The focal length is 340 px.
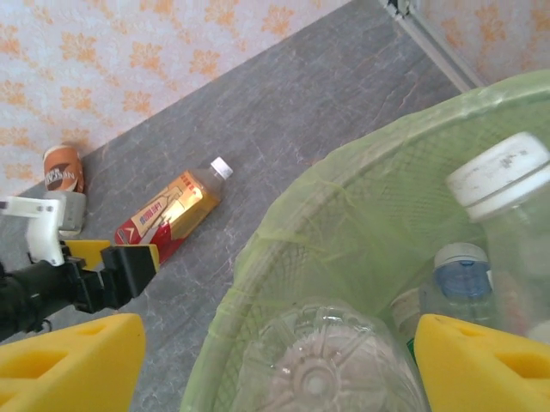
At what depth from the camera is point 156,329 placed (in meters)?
0.445

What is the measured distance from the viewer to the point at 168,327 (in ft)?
1.442

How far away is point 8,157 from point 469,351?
779 millimetres

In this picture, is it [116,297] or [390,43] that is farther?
[390,43]

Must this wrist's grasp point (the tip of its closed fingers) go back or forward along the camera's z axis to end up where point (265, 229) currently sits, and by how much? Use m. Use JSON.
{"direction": "forward", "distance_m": 0.034}

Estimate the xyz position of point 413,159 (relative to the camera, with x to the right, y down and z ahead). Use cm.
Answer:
(5.3, -1.7, 13.1)

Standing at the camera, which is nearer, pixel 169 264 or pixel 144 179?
pixel 169 264

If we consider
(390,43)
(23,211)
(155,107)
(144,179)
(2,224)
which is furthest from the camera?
(2,224)

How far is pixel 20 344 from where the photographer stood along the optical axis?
71 millimetres

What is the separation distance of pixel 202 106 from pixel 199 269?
295 millimetres

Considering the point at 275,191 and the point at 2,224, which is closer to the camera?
the point at 275,191

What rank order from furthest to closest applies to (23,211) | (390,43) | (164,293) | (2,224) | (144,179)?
(2,224) → (144,179) → (390,43) → (164,293) → (23,211)

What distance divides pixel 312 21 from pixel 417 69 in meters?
0.215

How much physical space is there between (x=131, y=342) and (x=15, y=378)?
0.028 m

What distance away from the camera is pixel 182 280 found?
461mm

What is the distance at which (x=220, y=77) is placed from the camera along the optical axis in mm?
603

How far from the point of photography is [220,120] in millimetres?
558

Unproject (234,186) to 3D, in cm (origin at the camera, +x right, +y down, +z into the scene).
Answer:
(-6.5, -2.4, 49.4)

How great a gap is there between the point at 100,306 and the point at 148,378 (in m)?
0.133

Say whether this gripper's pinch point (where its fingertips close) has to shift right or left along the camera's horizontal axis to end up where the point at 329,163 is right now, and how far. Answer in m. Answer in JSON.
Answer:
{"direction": "right", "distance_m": 0.019}

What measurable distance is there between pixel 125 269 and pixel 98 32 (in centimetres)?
36.4

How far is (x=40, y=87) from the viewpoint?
53.1cm

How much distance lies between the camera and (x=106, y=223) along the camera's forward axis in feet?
1.832

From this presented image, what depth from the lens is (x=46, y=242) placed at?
339mm

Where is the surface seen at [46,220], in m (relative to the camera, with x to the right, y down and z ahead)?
(-0.238, 0.017, 0.341)

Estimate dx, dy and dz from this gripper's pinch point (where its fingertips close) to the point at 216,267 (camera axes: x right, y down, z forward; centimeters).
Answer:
(-8.3, 5.1, 35.6)

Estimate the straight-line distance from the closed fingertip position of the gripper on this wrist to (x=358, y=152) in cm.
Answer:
6.8
